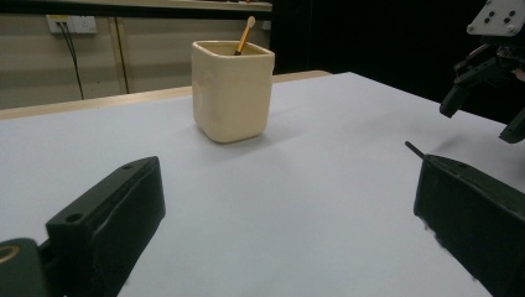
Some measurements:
need width of the cup
[m] Number only.
0.097
